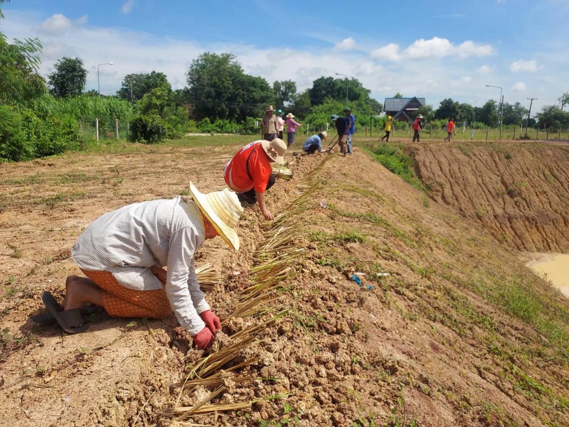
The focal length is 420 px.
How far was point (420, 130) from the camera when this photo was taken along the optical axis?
89.8 ft

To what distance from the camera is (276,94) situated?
186 ft

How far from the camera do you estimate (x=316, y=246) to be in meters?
4.71

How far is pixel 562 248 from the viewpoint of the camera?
60.8 ft

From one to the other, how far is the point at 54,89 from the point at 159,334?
39.3m

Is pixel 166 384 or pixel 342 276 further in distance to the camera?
pixel 342 276

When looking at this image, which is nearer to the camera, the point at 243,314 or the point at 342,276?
the point at 243,314

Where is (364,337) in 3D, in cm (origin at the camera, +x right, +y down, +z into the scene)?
(61, 95, 326)

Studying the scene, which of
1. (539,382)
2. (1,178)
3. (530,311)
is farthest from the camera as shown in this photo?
(1,178)

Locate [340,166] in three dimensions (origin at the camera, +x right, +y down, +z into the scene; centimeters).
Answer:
(149, -126, 1131)

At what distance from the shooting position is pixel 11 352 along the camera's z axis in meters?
2.71

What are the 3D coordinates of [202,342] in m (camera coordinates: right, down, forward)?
(-0.54, 0.85, 2.80)

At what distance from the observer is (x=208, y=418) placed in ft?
7.99

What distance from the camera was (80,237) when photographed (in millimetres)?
2843

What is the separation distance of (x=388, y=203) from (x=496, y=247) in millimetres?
6641

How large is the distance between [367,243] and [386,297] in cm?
123

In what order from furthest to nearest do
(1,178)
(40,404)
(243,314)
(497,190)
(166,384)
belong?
(497,190)
(1,178)
(243,314)
(166,384)
(40,404)

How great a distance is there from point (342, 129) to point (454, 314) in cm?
888

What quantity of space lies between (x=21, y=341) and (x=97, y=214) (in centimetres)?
382

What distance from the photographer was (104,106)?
24.2m

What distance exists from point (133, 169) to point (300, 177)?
5019 millimetres

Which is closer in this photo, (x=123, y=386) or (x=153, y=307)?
(x=123, y=386)

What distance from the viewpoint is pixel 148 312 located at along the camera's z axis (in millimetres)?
3028
